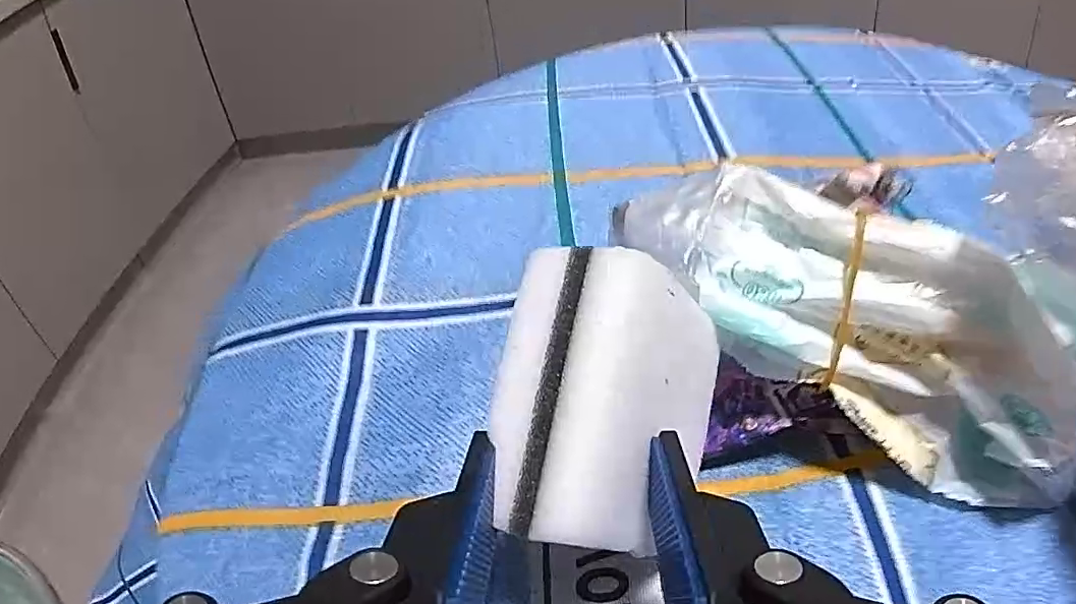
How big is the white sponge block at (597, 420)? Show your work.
Real span ≈ 5.5 cm
Edge pixels: (575, 545), (629, 249)
Apparent span = √((629 − 575)² + (545 − 249)²) = 301 px
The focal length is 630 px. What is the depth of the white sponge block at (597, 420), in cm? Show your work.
Distance = focal length × real span / apparent span = 630 × 5.5 / 301 = 11.5 cm
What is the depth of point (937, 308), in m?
0.142
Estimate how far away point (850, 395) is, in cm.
15.5
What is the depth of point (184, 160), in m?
1.388
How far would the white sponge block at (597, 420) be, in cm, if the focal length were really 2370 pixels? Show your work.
Distance = focal length × real span / apparent span = 2370 × 5.5 / 301 = 43.3 cm
